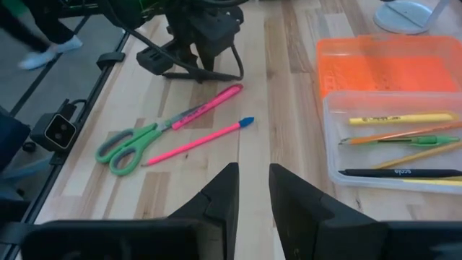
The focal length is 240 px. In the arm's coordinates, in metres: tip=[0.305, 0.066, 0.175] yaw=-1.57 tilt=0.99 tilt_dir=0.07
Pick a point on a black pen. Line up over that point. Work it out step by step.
Black pen: at (356, 172)
Where the gripper would land: (259, 249)
Offset right in the image ≈ 0.124 m
Offset up in the image ≈ 0.080 m
Image right, in the arm's axes = (cos(yaw), sin(yaw)) = (cos(-1.57), sin(-1.57)) = (0.001, -1.000)
Image up, in the arm's axes = (-sin(yaw), cos(yaw)) = (1.000, 0.001)
Move = offset right × image right + offset up × image up = 0.124 × (0.001, -1.000) + 0.080 × (1.000, 0.001) = (0.080, -0.124) m
Target = tip + move = (0.305, 0.066) + (0.080, -0.124) = (0.385, -0.058) m
Distance to move = √(0.080² + (-0.124)²) = 0.148 m
Lined up before moving (within 0.02 m)? 0.148 ≥ 0.02, so no
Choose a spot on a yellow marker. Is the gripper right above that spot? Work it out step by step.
Yellow marker: at (438, 116)
Where the gripper would land: (259, 249)
Offset right in the image ≈ 0.251 m
Offset up in the image ≈ 0.154 m
Image right, in the arm's axes = (cos(yaw), sin(yaw)) = (cos(-1.57), sin(-1.57)) = (0.001, -1.000)
Image up, in the arm's axes = (-sin(yaw), cos(yaw)) = (1.000, 0.001)
Move = offset right × image right + offset up × image up = 0.251 × (0.001, -1.000) + 0.154 × (1.000, 0.001) = (0.154, -0.251) m
Target = tip + move = (0.305, 0.066) + (0.154, -0.251) = (0.459, -0.185) m
Distance to move = √(0.154² + (-0.251)²) = 0.294 m
Lined up (within 0.02 m)? 0.294 ≥ 0.02, so no
